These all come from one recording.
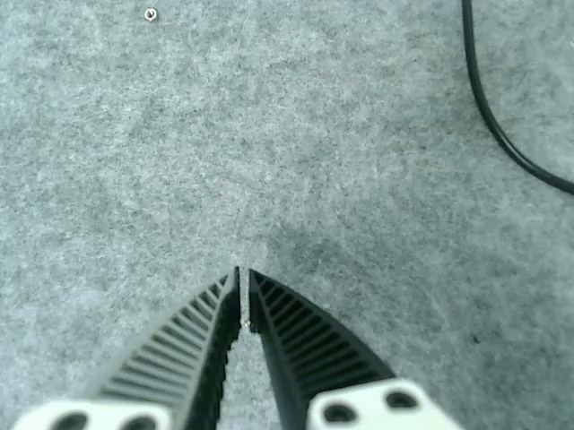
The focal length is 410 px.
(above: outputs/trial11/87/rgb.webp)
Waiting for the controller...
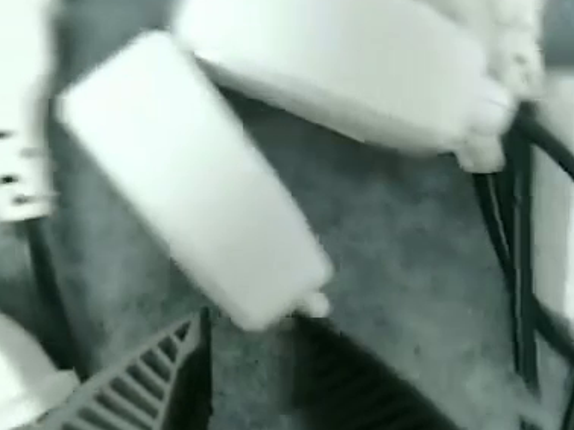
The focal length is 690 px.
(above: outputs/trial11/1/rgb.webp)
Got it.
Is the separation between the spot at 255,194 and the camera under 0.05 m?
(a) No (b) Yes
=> a
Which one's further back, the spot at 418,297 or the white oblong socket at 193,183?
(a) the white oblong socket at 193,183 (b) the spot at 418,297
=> b
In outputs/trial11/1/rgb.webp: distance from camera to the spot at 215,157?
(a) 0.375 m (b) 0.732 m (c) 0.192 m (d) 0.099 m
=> d
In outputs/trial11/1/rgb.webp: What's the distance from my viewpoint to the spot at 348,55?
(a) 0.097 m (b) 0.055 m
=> a
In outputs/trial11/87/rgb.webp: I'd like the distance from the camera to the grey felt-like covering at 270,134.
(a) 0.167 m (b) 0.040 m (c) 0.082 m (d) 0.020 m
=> a
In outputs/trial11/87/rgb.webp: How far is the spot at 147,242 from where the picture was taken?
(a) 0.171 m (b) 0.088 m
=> a
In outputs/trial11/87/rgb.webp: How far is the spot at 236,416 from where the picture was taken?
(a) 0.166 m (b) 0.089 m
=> a
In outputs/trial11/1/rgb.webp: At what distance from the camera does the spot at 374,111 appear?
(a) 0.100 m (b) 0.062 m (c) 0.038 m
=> a
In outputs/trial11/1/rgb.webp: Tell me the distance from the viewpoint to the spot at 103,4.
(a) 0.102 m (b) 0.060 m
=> a
